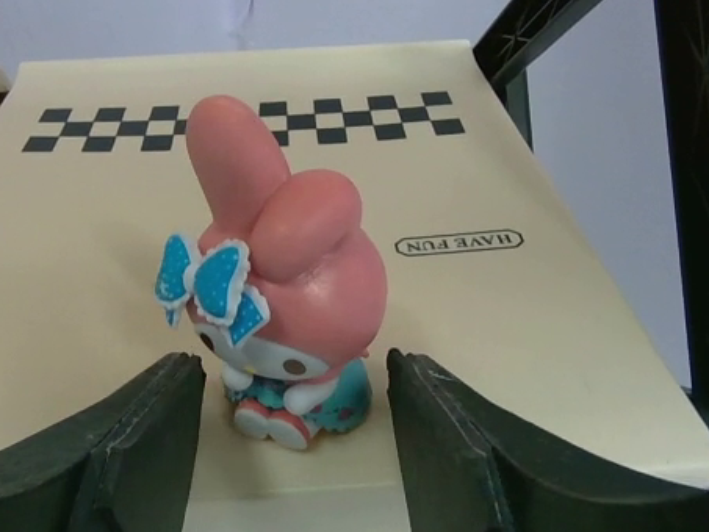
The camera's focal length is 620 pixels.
Operator: Which side edge of the image, right or left, would the blue bow reach first if pushed sideways along the shortest route out?
(1) left
(2) right
Robot: 1
Operator: If you ran np.fliplr on the photo, which side would the blue bow appear on, left or right?
(1) right
(2) left
Robot: 1
